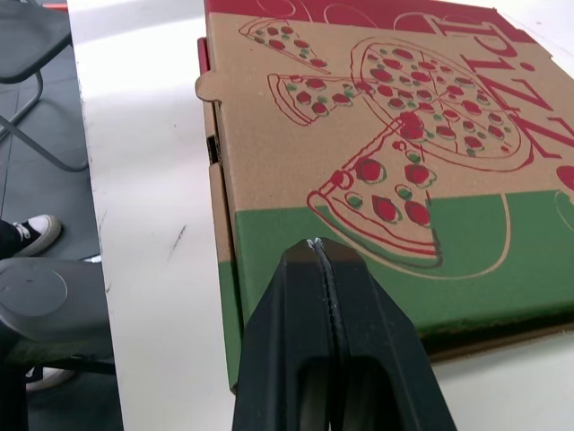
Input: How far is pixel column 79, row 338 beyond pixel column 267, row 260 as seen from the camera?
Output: I'd say 0.239 metres.
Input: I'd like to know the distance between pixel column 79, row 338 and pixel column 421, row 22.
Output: My estimate is 0.400 metres.
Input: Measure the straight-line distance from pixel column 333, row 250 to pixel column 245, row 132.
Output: About 0.070 metres apart.
